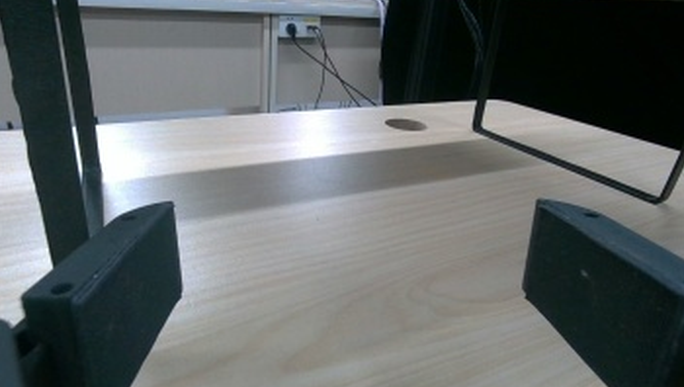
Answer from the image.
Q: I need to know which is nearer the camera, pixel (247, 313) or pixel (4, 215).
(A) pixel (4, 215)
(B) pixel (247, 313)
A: (B) pixel (247, 313)
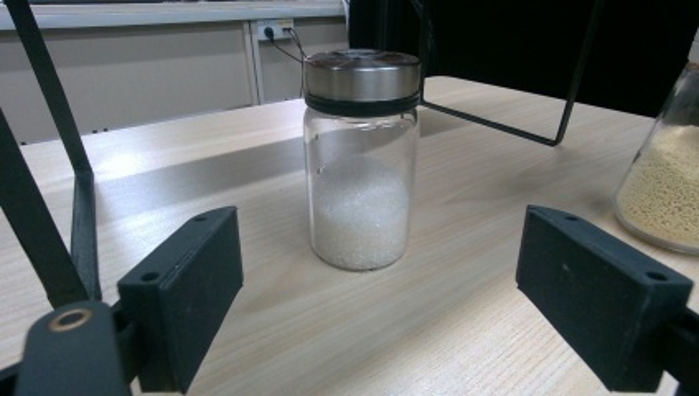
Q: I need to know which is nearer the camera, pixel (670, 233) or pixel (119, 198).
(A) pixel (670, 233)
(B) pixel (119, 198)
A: (A) pixel (670, 233)
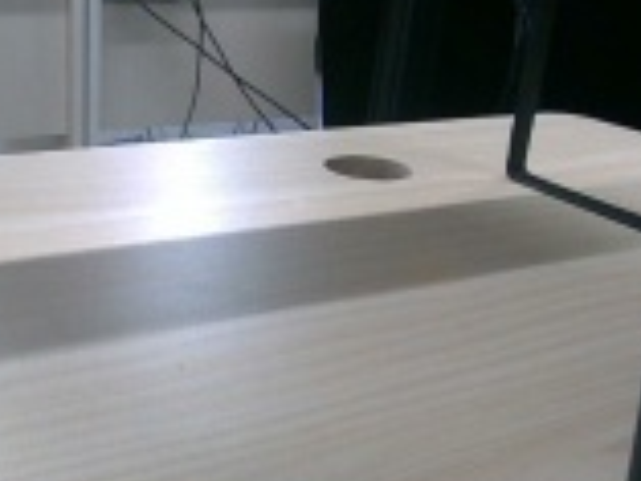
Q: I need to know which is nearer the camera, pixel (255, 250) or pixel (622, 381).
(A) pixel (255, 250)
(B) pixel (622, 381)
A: (B) pixel (622, 381)
